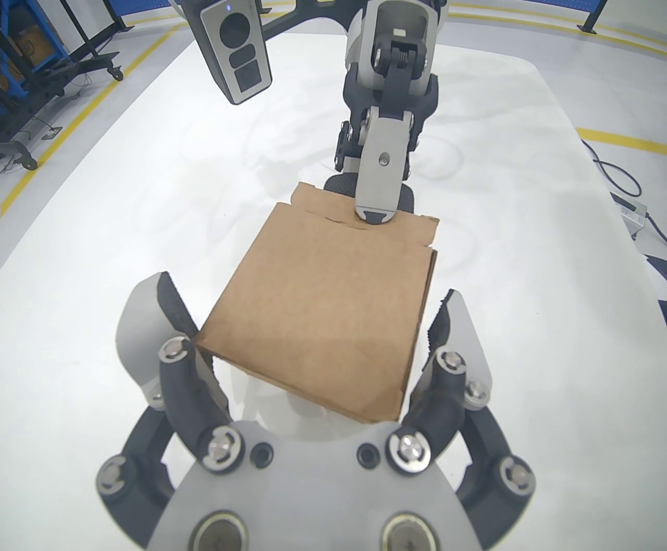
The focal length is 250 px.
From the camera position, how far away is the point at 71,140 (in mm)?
1405

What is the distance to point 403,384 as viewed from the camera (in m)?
0.09

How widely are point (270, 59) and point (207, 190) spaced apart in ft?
0.92

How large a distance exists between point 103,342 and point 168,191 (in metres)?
0.15

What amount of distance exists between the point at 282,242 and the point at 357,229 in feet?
0.12

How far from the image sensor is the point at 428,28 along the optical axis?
11.6 centimetres

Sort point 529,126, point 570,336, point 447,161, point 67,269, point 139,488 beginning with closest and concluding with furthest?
point 139,488 → point 570,336 → point 67,269 → point 447,161 → point 529,126

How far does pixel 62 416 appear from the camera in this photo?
0.15 m

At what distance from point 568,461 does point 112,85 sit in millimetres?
2792

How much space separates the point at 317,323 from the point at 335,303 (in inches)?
0.44

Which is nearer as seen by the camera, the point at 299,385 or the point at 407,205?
the point at 299,385

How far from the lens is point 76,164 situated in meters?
1.29

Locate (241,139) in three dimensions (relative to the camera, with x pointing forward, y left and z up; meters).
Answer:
(0.284, 0.089, 0.163)

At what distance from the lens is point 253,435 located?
61 mm

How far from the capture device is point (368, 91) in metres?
0.12

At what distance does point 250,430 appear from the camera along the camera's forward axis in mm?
63

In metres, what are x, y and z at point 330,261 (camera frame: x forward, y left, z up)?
(0.113, -0.005, 0.008)

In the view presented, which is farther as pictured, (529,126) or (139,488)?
(529,126)

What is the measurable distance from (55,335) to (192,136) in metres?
0.25

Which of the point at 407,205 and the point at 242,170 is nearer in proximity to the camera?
the point at 407,205

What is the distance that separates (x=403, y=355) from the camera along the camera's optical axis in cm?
9.5

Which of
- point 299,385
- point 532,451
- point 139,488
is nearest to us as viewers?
point 139,488

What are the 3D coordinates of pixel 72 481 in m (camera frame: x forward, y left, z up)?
(0.136, 0.153, -0.125)
